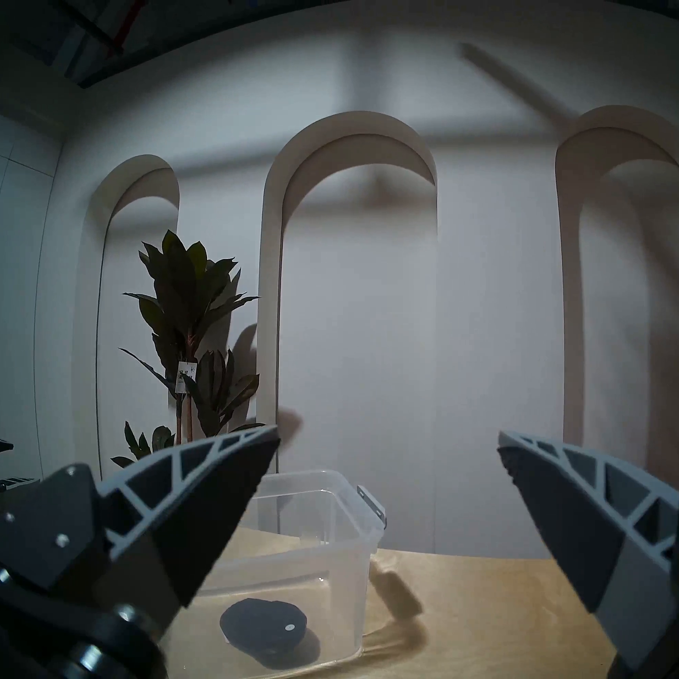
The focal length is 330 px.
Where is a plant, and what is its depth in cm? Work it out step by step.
Location: (211, 387)
Opposite edges: (196, 372), (235, 409)
Apparent size = sqrt((235 - 196)**2 + (409 - 372)**2) = 54 px
Actual size ~ 22.3 cm
Depth = focal length * actual size / apparent size = 330 * 22.3 / 54 = 136.3 cm
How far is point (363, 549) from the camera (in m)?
0.306
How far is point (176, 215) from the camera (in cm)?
181.4
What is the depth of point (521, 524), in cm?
126.1
